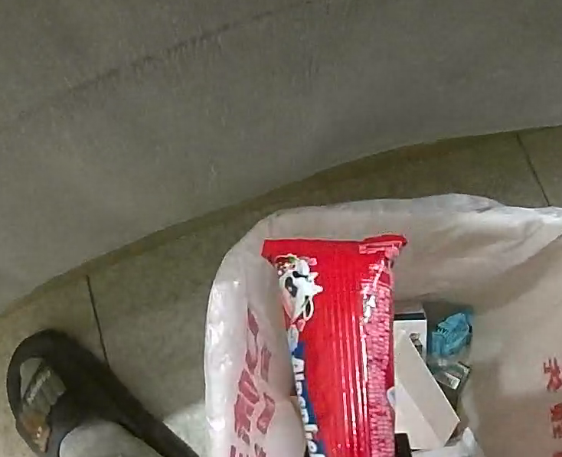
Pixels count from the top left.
1. What is the depth value of the dark slipper at (88, 420) in cm? Round it.
36 centimeters
2. How far does point (274, 396) lie from the point of view of this shot in cm? Round it.
30 centimeters
3. Distance of the dark slipper at (88, 420) relative to the long red snack wrapper at (344, 367) in cm? Round it.
35 centimeters
4. what is distance between point (10, 200) and point (457, 363)
In cm, please. Round it.
36 centimeters
5. What is the true 3D distance from point (68, 60) to point (274, 396) in cm? Round it.
25 centimeters
6. Can you tell how far the long red snack wrapper at (344, 367) is from the camera in cm? Round it.
10 centimeters
